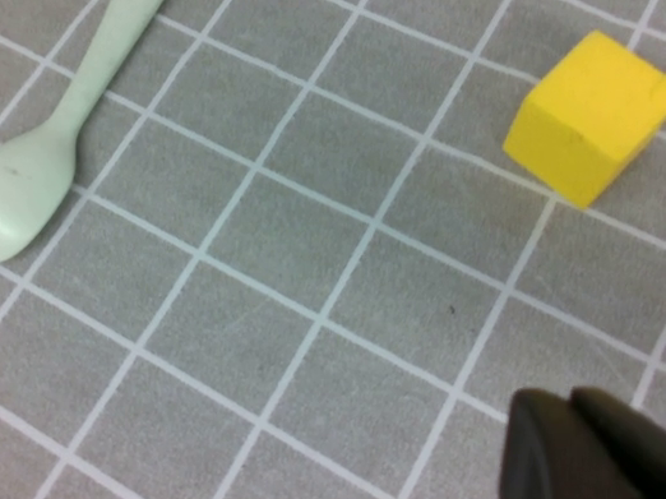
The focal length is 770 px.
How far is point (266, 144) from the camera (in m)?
0.29
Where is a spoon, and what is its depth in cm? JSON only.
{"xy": [21, 184], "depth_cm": 27.0}
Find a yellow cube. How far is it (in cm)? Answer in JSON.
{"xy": [596, 110], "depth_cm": 24.1}
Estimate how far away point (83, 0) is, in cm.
31.6
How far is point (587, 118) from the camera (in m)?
0.24
